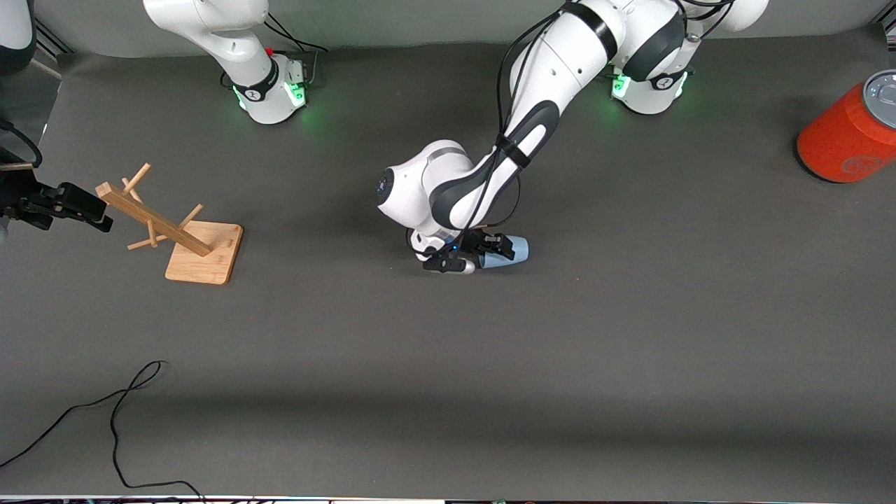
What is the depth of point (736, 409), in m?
0.958
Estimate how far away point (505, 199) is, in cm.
115.9
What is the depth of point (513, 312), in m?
1.055
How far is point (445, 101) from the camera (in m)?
1.259
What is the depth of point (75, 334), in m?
1.085
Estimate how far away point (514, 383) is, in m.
1.000
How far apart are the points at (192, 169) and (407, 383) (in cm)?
81.8
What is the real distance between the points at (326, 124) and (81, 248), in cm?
69.8
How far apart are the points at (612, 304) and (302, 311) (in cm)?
72.2
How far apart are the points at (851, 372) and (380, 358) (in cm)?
101.3
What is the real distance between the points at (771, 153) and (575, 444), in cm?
88.8
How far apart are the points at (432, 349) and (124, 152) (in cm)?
101.5
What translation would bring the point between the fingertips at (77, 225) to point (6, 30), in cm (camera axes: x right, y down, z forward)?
12.2, -16.9, -23.2
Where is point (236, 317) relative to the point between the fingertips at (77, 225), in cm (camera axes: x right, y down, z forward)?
3.9, 19.1, 41.3
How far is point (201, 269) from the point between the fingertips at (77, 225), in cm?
46.0
